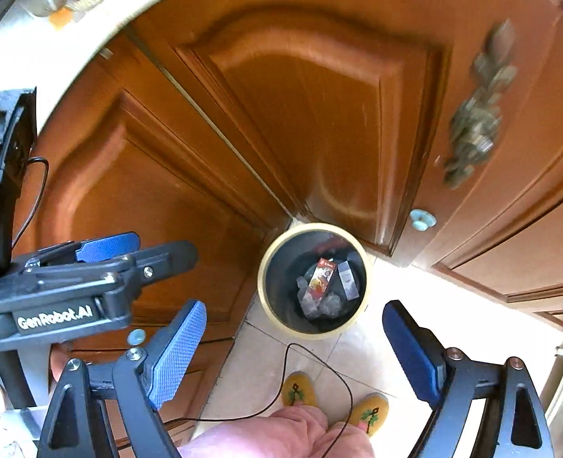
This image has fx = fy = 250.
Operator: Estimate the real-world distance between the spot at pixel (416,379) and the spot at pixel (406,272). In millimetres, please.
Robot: ~645 mm
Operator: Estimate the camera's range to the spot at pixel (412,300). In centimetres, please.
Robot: ~61.5 cm
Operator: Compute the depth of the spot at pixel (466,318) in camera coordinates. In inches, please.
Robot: ~21.2 in
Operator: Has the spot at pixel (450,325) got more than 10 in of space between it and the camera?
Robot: yep
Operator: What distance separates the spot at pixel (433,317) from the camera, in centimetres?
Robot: ~57.9 cm
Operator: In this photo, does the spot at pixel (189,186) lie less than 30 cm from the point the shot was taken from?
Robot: nope
